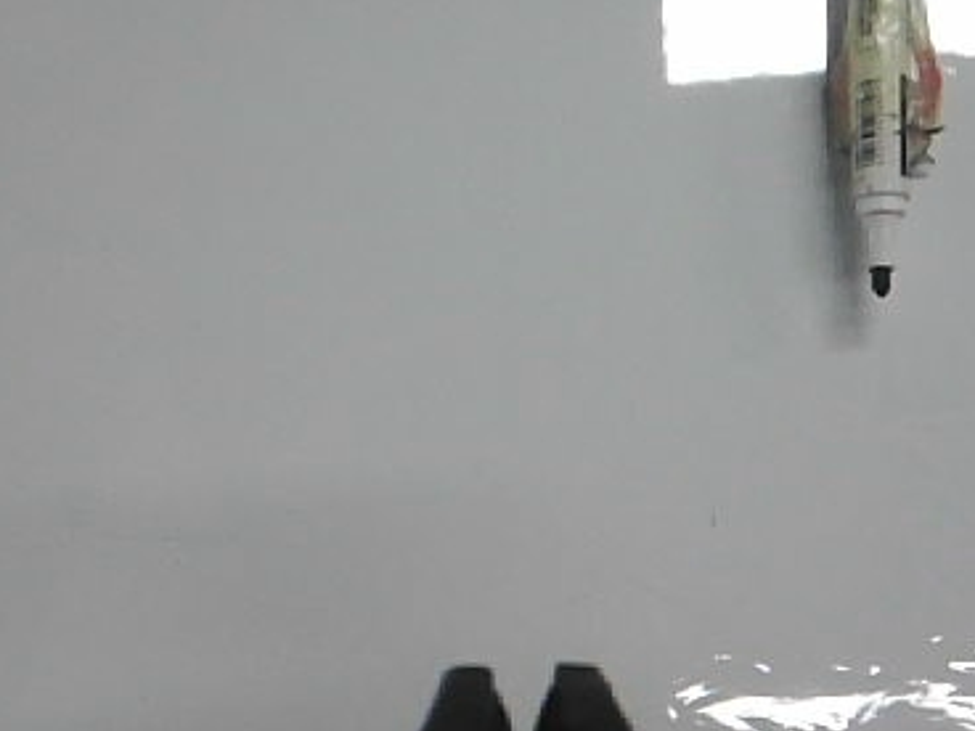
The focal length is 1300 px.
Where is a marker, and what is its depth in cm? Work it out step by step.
Location: (886, 83)
Endpoints: (838, 51), (933, 51)
Span in pixels = 933 - 838 = 95 px
Real span ≈ 2.6 cm
Depth = focal length × real span / span in pixels = 1300 × 2.6 / 95 = 35.6 cm
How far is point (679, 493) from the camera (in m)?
0.352
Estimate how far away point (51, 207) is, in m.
0.380
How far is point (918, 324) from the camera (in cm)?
35.5
